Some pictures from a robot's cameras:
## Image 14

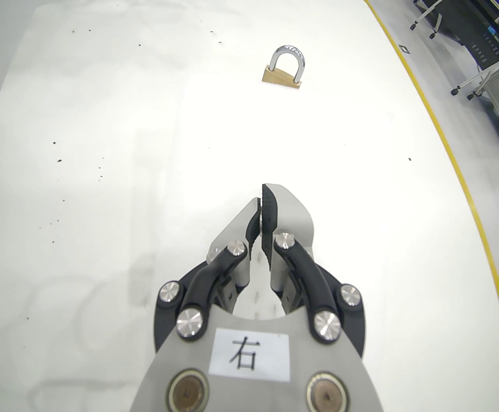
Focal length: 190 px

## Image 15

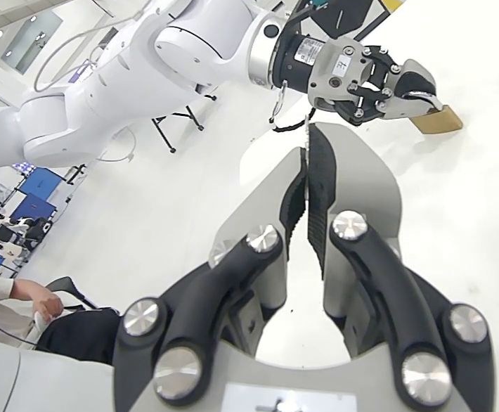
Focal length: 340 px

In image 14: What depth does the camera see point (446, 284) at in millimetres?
204
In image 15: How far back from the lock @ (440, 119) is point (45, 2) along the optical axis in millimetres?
4471
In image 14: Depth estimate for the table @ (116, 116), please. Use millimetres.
188
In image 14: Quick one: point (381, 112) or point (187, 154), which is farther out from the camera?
point (381, 112)
